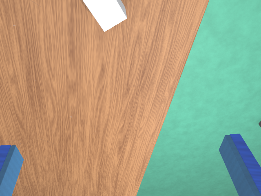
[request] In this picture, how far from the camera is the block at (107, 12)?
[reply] 11.4 inches
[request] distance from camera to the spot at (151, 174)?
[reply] 70.9 inches
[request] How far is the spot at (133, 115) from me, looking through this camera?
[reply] 19.0 inches
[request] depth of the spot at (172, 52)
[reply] 15.3 inches
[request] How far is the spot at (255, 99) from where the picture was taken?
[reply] 52.5 inches
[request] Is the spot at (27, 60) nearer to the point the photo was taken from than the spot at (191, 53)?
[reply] yes
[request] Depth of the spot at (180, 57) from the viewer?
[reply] 15.6 inches
